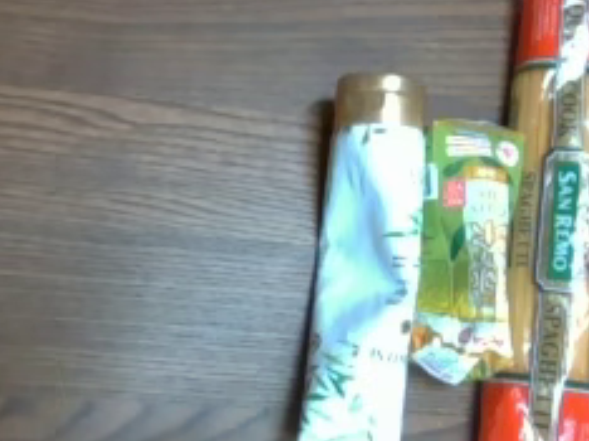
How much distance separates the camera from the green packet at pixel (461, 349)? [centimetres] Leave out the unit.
42.0

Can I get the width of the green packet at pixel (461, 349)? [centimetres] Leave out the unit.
4.4

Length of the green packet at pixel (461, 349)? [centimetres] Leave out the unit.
13.8

